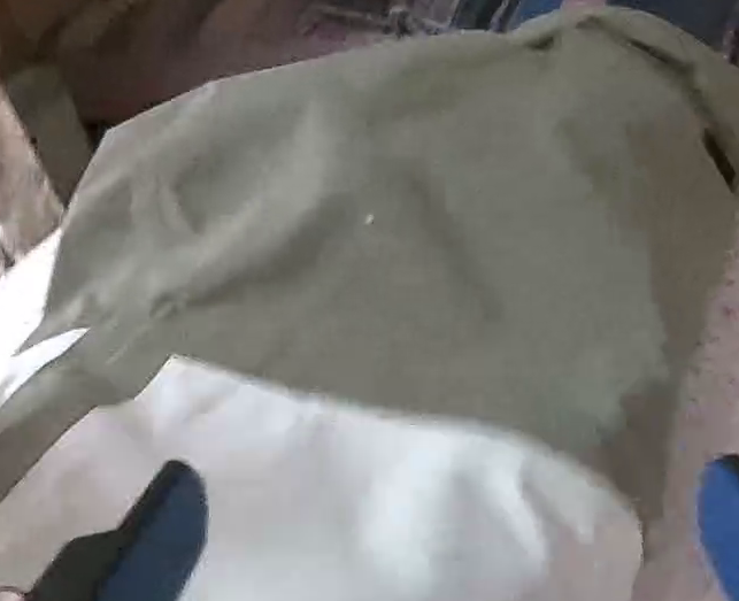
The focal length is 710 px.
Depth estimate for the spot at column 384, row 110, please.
roughly 0.259 m

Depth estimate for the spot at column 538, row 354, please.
roughly 0.203 m

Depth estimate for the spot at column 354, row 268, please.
roughly 0.231 m

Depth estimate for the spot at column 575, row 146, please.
roughly 0.242 m

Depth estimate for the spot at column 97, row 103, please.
roughly 2.159 m

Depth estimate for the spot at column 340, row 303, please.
roughly 0.225 m

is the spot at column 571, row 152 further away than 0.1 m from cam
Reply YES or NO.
YES

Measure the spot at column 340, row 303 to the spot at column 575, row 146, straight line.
roughly 0.101 m

